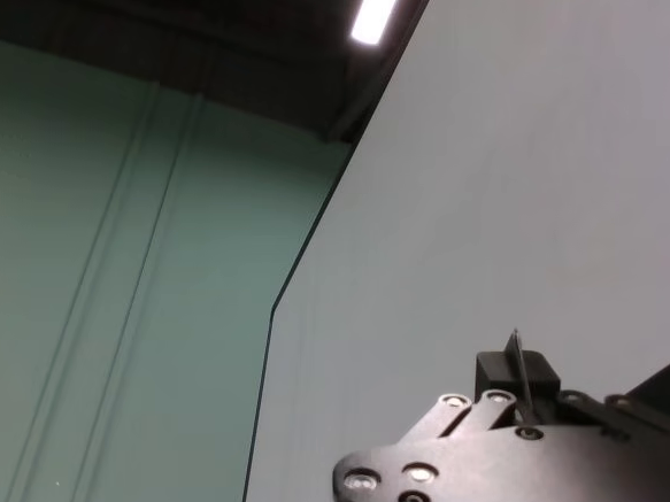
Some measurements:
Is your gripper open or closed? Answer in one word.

Closed

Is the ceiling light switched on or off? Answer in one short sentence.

The ceiling light is switched on.

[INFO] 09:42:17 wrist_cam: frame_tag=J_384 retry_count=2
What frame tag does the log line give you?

The frame tag is J_384.

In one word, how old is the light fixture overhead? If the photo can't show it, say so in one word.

Unknown

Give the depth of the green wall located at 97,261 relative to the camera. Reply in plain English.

The camera sees the green wall located at 97,261 at a depth of 123 cm.

